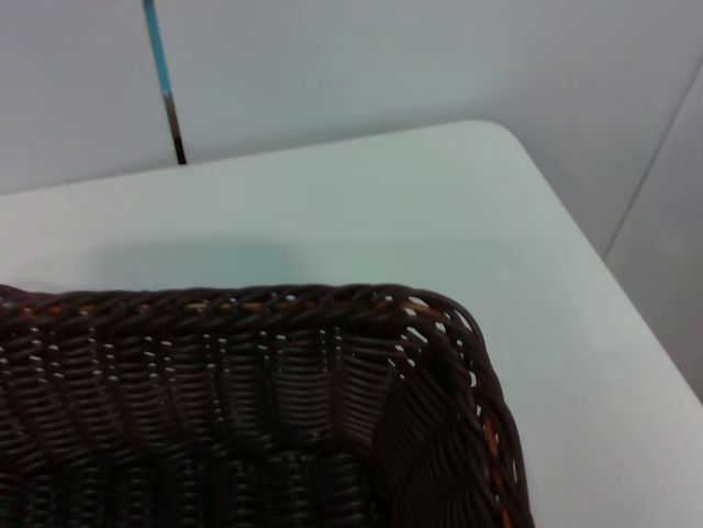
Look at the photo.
what depth is the surface at 297,352 at
roughly 0.356 meters
Give me the range from the camera to the surface at 35,352.
roughly 0.351 meters
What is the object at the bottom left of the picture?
It is a dark woven basket.
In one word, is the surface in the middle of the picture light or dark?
Light
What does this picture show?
A dark brown woven basket sits on a white table with rounded corners, with pale panels behind it.
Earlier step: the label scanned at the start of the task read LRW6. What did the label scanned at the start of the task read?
It read LRW6.
What's the depth of the brown basket at 254,408 in this frame?
roughly 0.382 meters
Are the camera and the surface at 355,367 less than 0.63 meters apart? Answer yes or no.
yes
